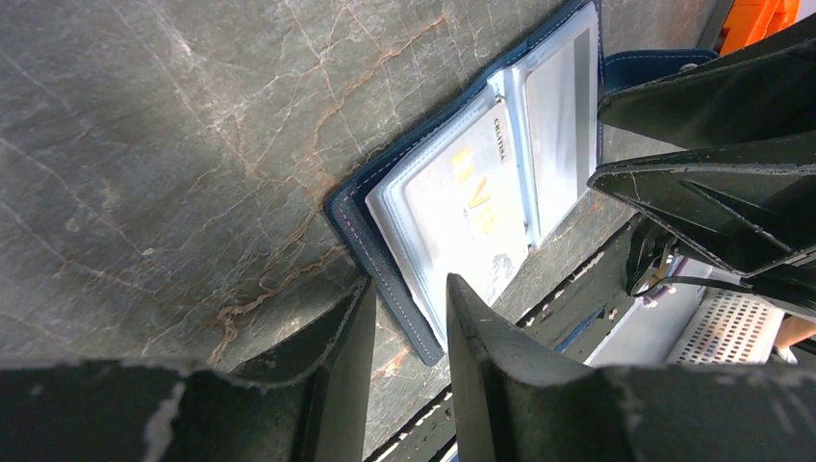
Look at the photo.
How far from the tips of my gripper is the wallet at column 630, row 67? Answer in a sentence. -> The fingertips are 16.8 centimetres from the wallet at column 630, row 67.
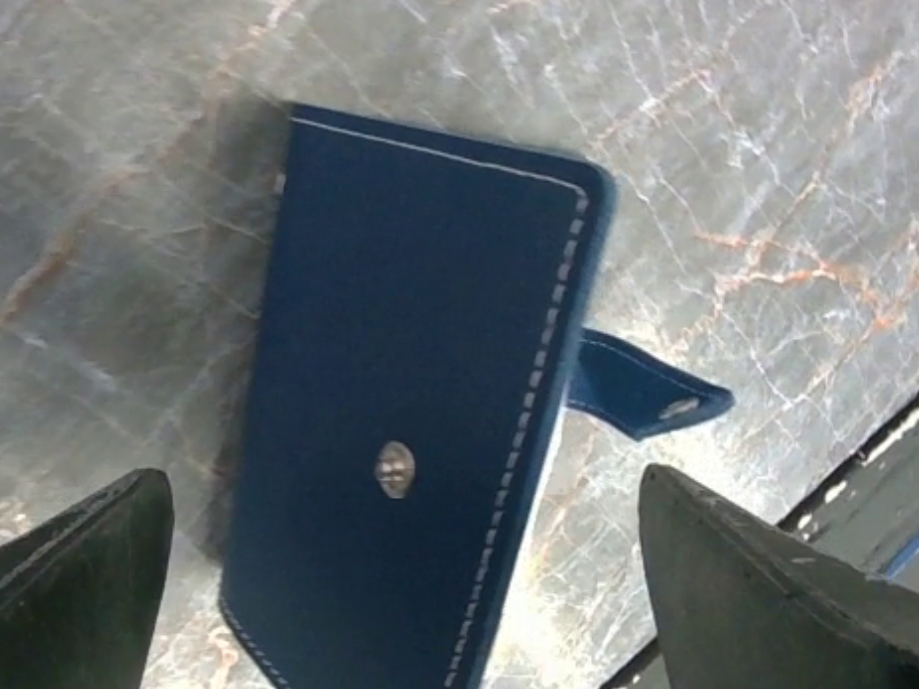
How far from the tips of my gripper is the wallet at column 425, row 356? Answer in a sentence. -> The fingertips are 2.5 centimetres from the wallet at column 425, row 356.
